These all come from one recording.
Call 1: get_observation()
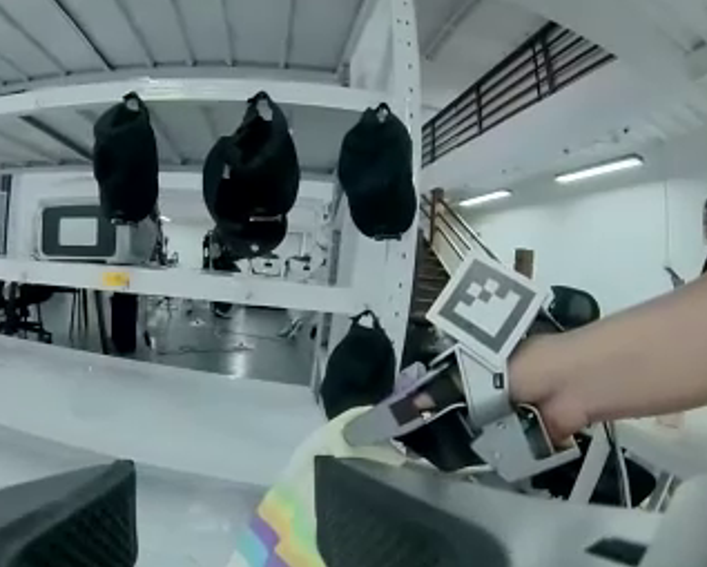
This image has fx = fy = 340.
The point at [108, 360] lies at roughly 1019 mm from the camera.
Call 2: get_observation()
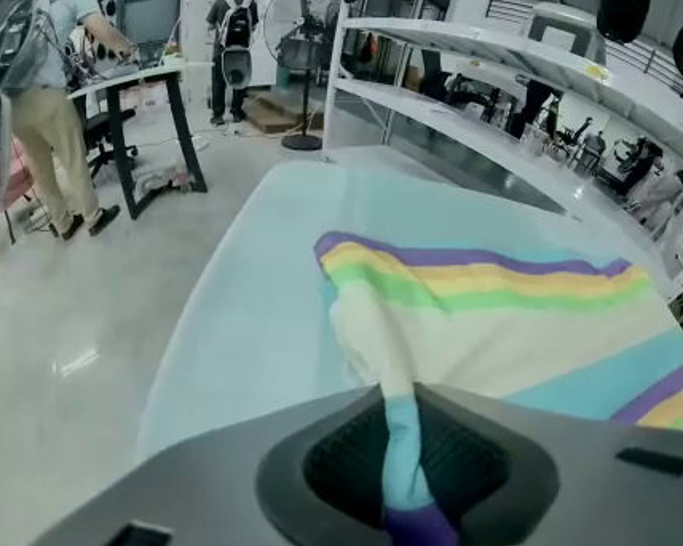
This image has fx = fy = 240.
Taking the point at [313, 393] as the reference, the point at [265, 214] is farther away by 101 mm.
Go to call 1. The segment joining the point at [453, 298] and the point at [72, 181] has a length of 6078 mm.
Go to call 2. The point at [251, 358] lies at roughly 134 mm from the camera.
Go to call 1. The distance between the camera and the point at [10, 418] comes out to 494 mm.
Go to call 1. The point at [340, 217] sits 1266 mm from the camera.
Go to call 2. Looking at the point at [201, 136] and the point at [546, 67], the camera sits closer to the point at [546, 67].
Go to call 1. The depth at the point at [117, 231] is 724 mm.
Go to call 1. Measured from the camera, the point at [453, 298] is 268 mm away.
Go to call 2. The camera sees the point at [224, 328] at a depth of 145 mm.
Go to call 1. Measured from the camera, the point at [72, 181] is 4015 mm away.
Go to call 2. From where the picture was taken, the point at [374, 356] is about 120 mm away.
